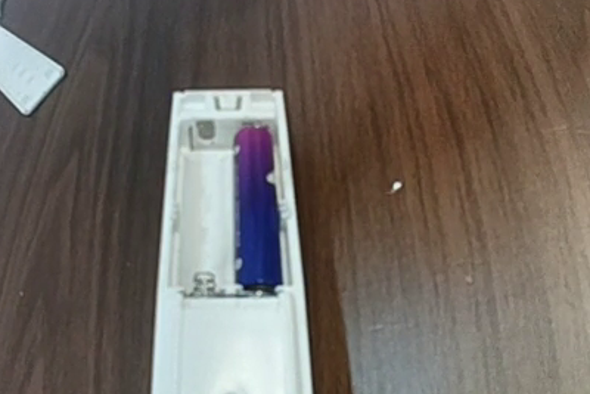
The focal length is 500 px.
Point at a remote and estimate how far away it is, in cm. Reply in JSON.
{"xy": [226, 375], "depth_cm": 8.4}
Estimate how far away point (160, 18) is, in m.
0.213
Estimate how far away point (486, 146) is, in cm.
11.6
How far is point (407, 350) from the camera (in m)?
0.101
